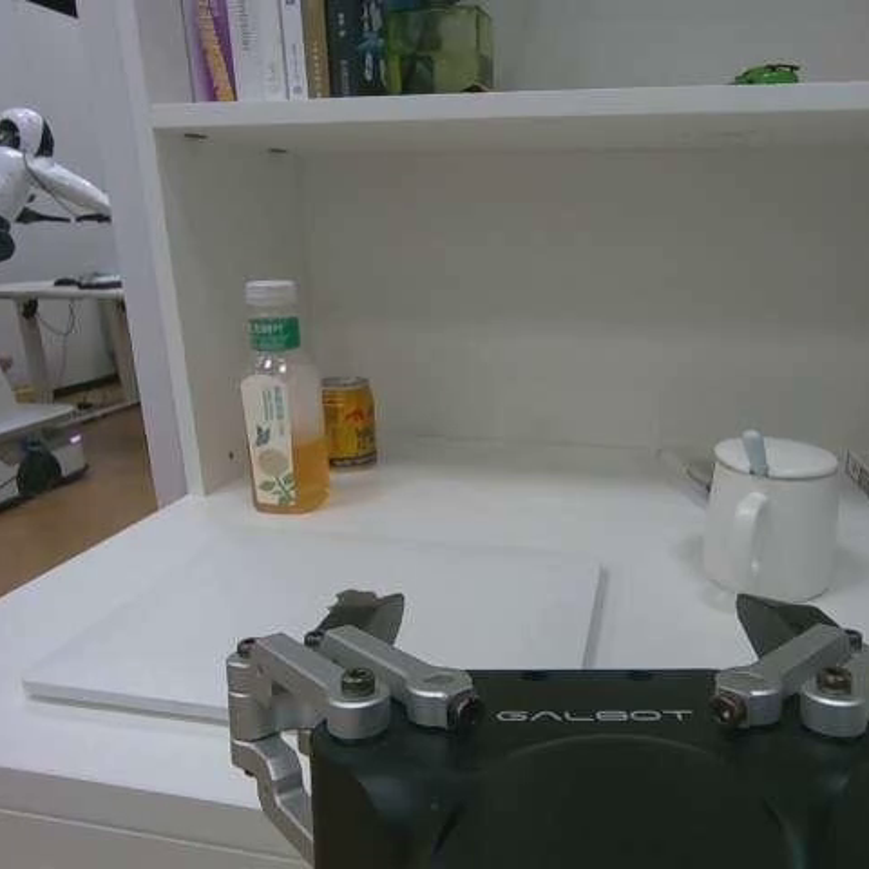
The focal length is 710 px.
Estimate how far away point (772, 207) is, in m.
0.72
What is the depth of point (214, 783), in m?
0.33
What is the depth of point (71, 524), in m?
2.41
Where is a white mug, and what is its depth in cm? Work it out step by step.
Position in the image: (772, 524)
Endpoints: (709, 510), (835, 527)
Size in the image = sqrt((835 - 709)**2 + (527 - 510)**2) = 127 px
Actual size ~ 8.4 cm
Depth = focal length * actual size / size in the image = 710 * 8.4 / 127 = 47.0 cm
